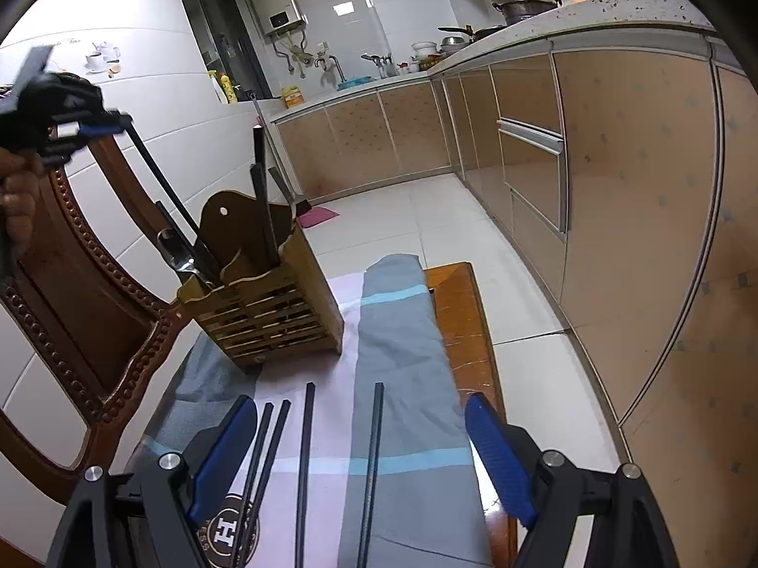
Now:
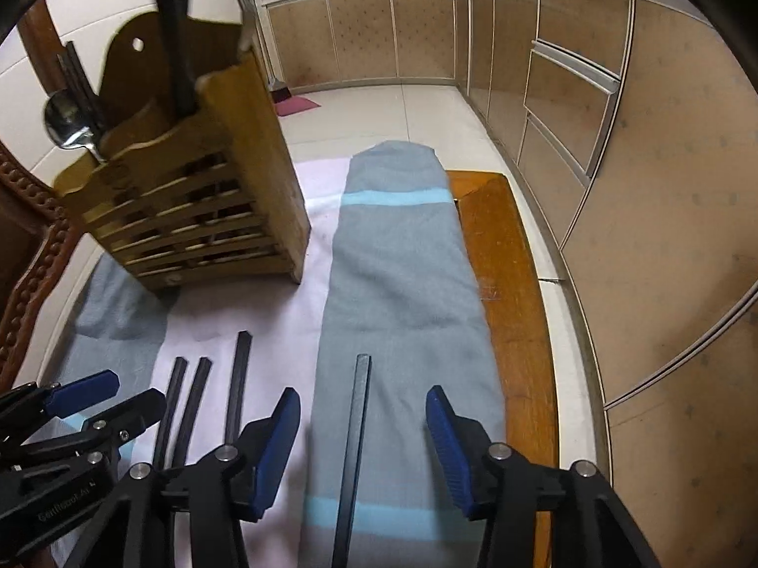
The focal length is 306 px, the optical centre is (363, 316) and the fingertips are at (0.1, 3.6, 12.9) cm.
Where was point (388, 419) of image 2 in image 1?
[394, 412]
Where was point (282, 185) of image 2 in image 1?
[324, 297]
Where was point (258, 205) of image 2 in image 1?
[314, 310]
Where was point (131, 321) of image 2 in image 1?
[226, 388]
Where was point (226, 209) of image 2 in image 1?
[296, 313]
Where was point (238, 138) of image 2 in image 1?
[301, 274]
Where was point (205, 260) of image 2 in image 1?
[283, 344]
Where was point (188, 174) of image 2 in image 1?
[274, 295]
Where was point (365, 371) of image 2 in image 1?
[380, 390]
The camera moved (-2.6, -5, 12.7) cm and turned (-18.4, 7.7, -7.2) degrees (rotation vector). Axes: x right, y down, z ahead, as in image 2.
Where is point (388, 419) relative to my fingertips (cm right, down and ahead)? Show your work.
Same point in image 1: (394, 412)
Lens distortion: small
Corrected for the turn = (394, 412) rotated by (18.4, -7.7, 7.2) degrees = (346, 311)
Shift in y = 311 − 419 = -108 px
Pixels from centre = 311 − 316 = -5 px
Depth = (focal length × move down − pixels from centre × move ahead) ÷ shift = (306 × (-5) − (-5) × 12.7) ÷ (-108) = (-1530 − (-63.5)) ÷ (-108) = -1466.5 ÷ (-108) = 13.6 cm
Right of the camera ≈ 1.2 cm
Down from the camera ≈ 4.8 cm
Offset = (right, down, depth) − fingertips = (1.2, 4.8, 13.6) − (0.1, 3.6, 12.9) = (1.1, 1.2, 0.7) cm
Between the fingers? maybe
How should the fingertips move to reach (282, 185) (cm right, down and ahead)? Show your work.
Same point in image 1: (324, 297)
Lens distortion: small
Corrected for the turn = (324, 297) rotated by (18.4, -7.7, 7.2) degrees = (286, 182)
Shift in x = 286 − 282 = 4 px, too small to triangulate
Estimated depth ≈ 16.3 cm
Right of the camera ≈ -4.8 cm
Down from the camera ≈ -7.7 cm
Offset = (right, down, depth) − fingertips = (-4.8, -7.7, 16.3) − (0.1, 3.6, 12.9) = (-4.9, -11.3, 3.4) cm
Between the fingers? no
